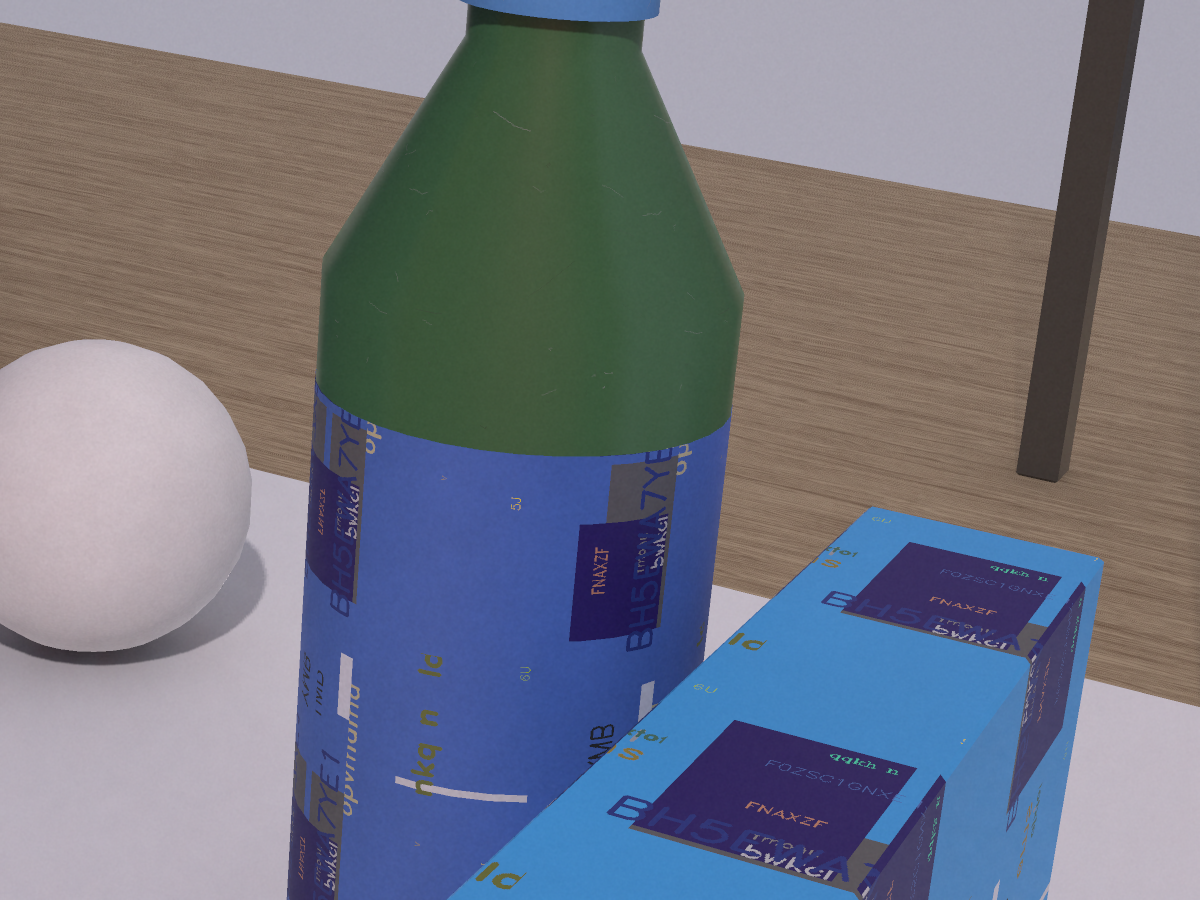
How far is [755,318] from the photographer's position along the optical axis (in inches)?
153.05

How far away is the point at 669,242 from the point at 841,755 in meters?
0.087

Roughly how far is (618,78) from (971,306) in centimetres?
380.7

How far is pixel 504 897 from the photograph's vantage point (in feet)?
0.817

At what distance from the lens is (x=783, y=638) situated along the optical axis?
0.322 meters

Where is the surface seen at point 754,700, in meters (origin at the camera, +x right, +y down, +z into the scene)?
(0.020, 0.032, 0.302)

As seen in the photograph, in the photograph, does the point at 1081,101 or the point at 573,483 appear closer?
the point at 573,483

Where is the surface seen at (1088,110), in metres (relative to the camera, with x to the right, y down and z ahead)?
(0.628, -0.436, 3.069)

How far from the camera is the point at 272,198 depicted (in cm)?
438.0

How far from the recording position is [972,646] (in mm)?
325

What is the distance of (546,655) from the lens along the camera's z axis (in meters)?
0.348

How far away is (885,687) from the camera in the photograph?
0.310 m

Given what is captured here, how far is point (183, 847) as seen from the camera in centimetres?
43.8

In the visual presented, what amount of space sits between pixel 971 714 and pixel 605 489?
66 millimetres

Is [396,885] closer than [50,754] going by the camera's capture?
Yes

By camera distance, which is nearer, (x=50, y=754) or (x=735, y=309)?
(x=735, y=309)

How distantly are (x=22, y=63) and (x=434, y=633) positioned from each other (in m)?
5.301
